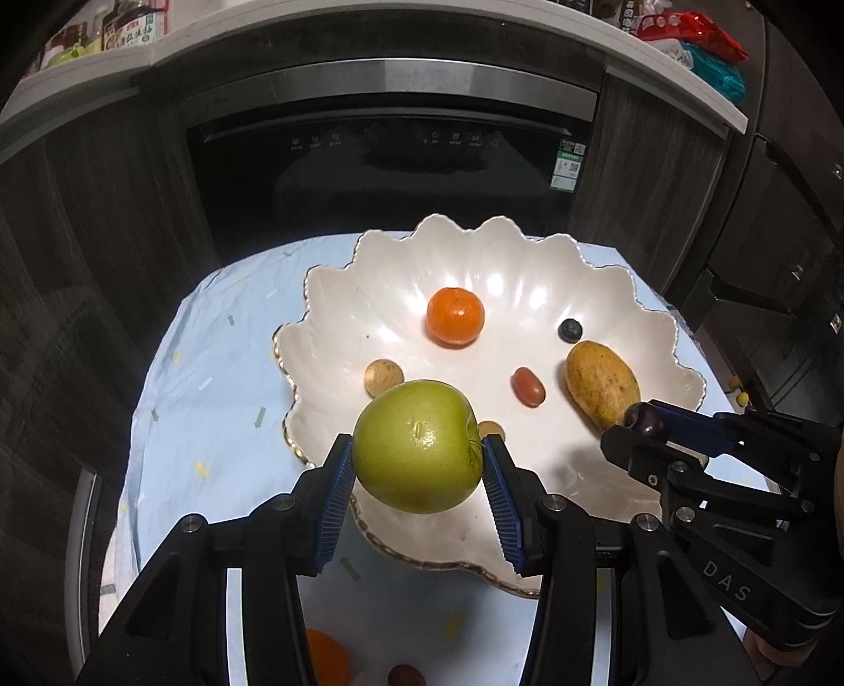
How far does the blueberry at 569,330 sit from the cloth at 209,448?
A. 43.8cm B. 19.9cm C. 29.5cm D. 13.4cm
C

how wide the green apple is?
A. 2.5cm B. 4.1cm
B

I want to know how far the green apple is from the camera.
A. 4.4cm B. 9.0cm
B

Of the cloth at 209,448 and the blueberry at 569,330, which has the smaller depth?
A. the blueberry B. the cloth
B

